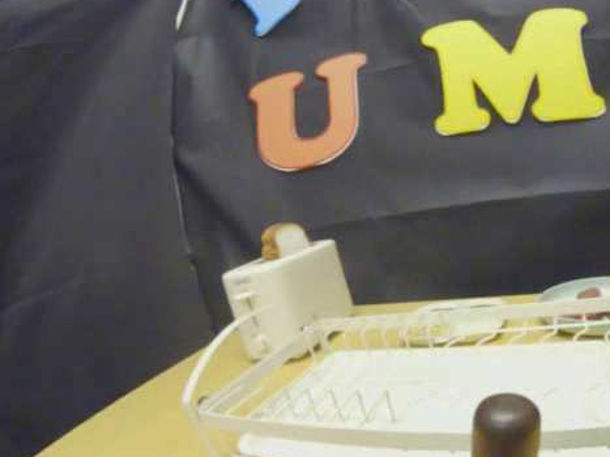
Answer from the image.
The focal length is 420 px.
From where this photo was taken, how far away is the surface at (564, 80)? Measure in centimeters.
65.5 cm
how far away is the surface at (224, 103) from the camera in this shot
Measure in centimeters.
107.4 cm
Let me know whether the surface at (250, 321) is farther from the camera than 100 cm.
No
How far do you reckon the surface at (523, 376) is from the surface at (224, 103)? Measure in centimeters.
101.8 cm
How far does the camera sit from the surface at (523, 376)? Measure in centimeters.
34.6 cm
